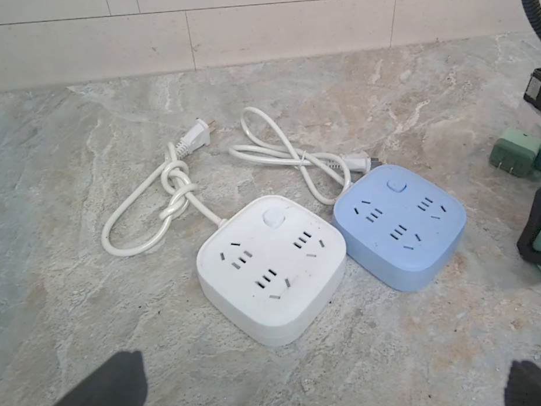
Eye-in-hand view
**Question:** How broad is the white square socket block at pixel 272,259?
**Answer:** 10.1 cm

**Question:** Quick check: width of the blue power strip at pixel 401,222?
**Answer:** 10.1 cm

